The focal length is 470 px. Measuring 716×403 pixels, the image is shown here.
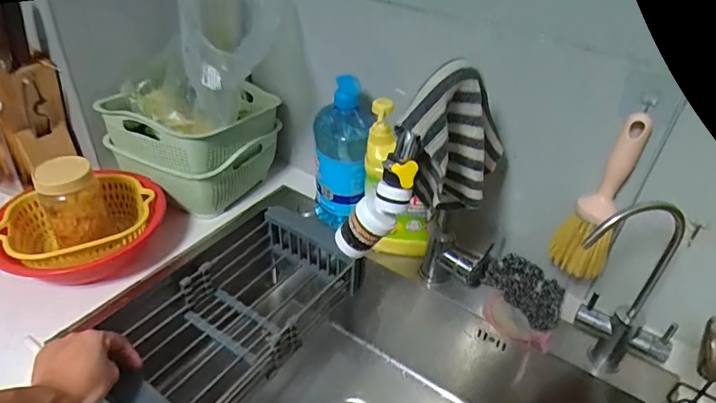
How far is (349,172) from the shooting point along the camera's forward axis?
2.358 ft

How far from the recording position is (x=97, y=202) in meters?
0.685

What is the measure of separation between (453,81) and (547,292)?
36.9 cm

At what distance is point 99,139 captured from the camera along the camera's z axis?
793mm

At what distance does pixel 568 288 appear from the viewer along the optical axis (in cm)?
69.4

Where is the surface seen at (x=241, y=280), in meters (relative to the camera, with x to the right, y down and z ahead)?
(-0.199, 0.135, 0.813)

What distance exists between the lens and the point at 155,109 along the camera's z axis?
767 mm

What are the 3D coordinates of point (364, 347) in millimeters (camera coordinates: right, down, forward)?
(12, 260, 845)

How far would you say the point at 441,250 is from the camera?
69.0 centimetres

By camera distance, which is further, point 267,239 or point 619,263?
point 267,239

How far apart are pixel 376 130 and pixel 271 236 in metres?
0.324

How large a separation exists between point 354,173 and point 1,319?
1.760 feet

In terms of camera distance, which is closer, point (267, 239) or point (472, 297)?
point (472, 297)

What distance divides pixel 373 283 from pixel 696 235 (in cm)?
44.2

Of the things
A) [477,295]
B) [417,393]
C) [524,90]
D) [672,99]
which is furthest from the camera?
[417,393]

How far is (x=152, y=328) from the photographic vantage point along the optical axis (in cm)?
69.7

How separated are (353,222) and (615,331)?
363 millimetres

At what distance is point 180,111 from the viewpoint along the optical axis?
2.323 ft

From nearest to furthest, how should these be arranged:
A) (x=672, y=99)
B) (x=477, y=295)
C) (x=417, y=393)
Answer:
(x=672, y=99)
(x=477, y=295)
(x=417, y=393)

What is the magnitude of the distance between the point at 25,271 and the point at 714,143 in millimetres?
840

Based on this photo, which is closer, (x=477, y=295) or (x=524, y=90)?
(x=524, y=90)

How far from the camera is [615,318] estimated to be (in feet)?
1.907

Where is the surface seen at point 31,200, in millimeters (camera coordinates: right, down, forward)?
(-471, -2, 686)
